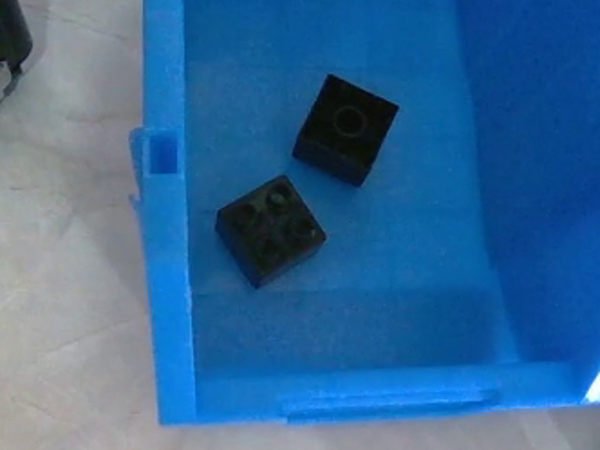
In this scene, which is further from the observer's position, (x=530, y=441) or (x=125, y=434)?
(x=530, y=441)

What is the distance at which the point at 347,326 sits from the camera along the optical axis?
28.9cm

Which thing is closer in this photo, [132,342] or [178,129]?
[178,129]

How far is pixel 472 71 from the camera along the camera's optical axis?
0.332 m

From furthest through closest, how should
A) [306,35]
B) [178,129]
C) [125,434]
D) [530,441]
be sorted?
[306,35]
[530,441]
[125,434]
[178,129]

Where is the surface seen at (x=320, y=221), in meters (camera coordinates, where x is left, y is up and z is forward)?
(-0.008, 0.001, 0.302)

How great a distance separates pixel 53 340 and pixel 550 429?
20.6cm

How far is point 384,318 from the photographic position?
0.292 m

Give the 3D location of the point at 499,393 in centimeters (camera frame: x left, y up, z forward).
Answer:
(-6.7, -5.6, 23.6)

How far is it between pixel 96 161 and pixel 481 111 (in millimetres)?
168

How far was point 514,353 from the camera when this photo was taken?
29.3 centimetres

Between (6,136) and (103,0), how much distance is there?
0.077 m

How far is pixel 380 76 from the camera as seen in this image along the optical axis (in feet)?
1.081

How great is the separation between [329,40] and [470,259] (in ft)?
0.382

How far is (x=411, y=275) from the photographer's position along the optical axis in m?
0.300

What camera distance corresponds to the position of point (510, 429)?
0.948ft

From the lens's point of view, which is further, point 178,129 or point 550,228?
point 550,228

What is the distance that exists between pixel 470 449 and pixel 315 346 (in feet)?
0.249

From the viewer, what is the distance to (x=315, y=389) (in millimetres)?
227

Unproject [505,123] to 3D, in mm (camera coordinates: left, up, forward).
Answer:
(-84, 41, 302)

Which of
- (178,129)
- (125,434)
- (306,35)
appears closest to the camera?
(178,129)

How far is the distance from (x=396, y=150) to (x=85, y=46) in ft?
0.470

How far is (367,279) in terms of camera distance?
0.974 ft
